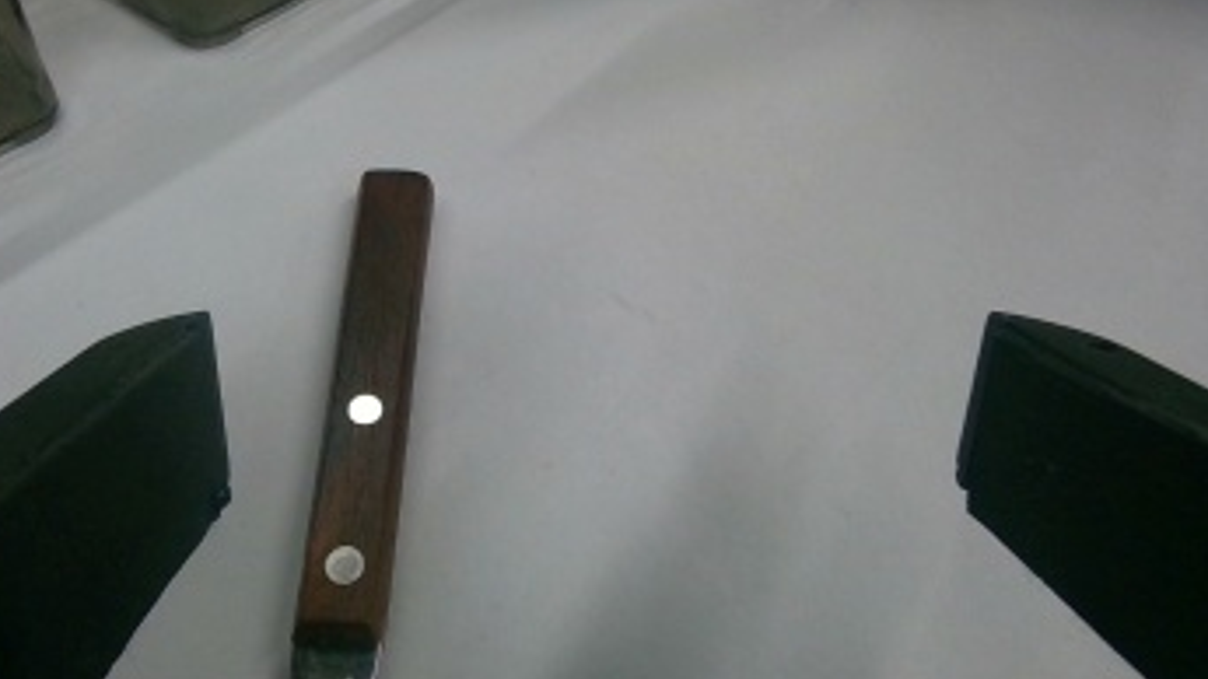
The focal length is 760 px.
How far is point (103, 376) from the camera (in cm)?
7.1
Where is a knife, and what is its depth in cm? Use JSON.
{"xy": [358, 481], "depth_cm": 12.4}
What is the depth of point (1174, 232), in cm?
20.6
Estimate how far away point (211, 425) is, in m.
0.084
